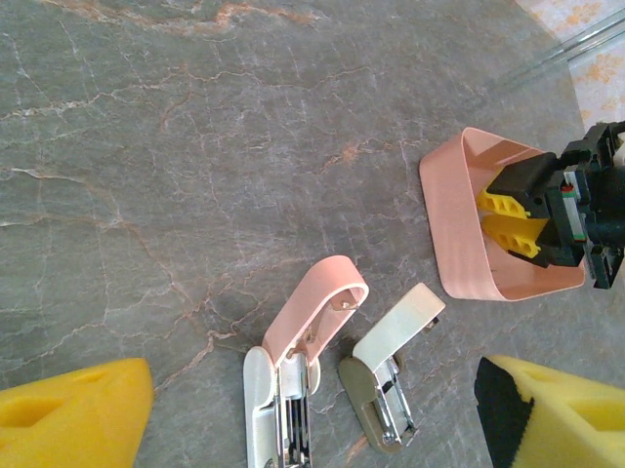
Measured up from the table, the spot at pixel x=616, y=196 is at 0.110 m.
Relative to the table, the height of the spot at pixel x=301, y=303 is 0.048 m.
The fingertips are 0.094 m off the table.
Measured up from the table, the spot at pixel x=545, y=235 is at 0.060 m.
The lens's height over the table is 0.173 m.
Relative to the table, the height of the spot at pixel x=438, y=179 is 0.018 m.
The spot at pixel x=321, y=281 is 0.060 m above the table.
